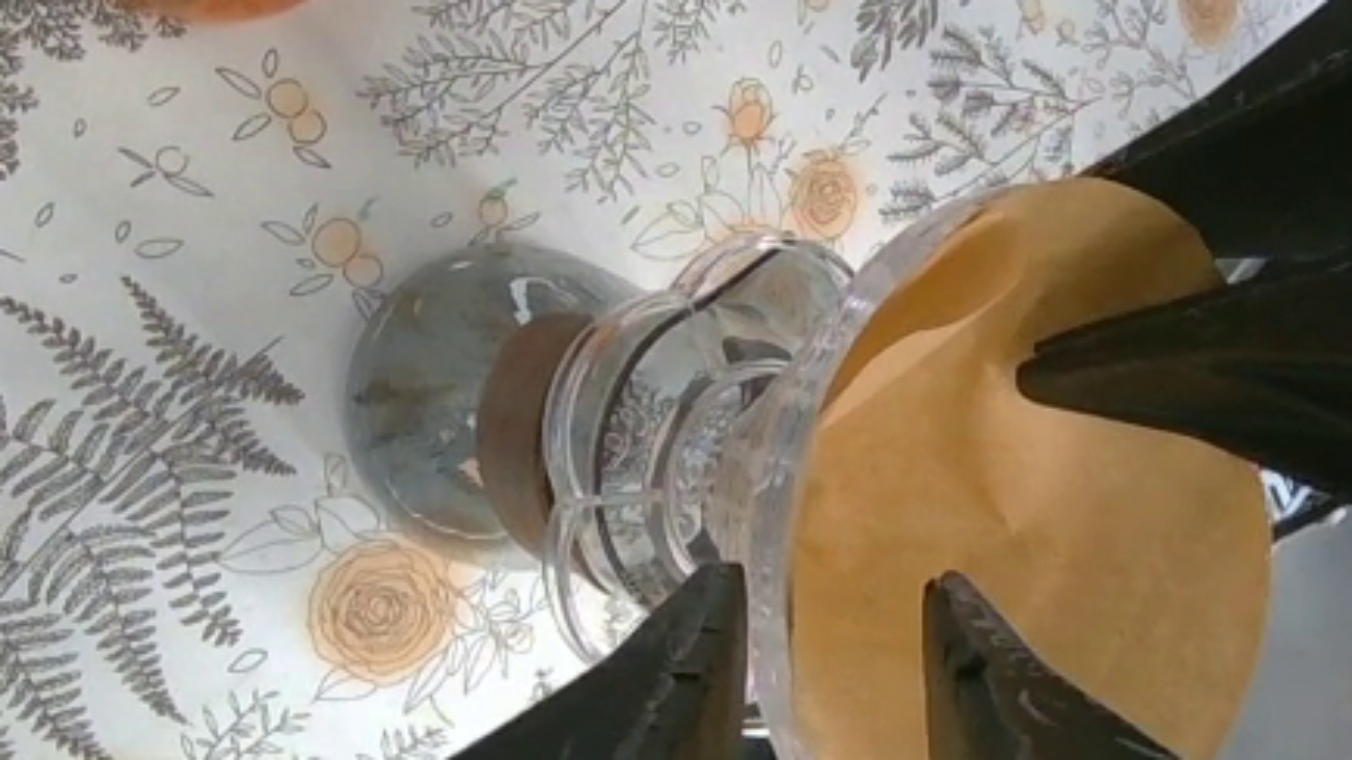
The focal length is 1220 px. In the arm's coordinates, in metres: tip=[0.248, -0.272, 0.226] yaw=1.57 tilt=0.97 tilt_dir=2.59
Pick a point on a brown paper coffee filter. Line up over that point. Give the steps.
Brown paper coffee filter: pixel (1113, 540)
Spot straight below the gripper: (335, 443)
Error right in the image ≈ 0.072 m
Error up in the image ≈ -0.003 m
Image right, in the arm's axes = (cos(yaw), sin(yaw)) = (cos(1.57), sin(1.57)) = (0.001, 1.000)
Image up, in the arm's axes = (-sin(yaw), cos(yaw)) = (-1.000, 0.001)
Move = error right × image right + error up × image up = 0.072 × (0.001, 1.000) + (-0.003) × (-1.000, 0.001) = (0.003, 0.072) m
New position = tip + move = (0.248, -0.272) + (0.003, 0.072) = (0.251, -0.200) m
Length of the move = √(0.003² + 0.072²) = 0.072 m
Lined up to begin with (within 0.02 m)? 0.072 ≥ 0.02, so no
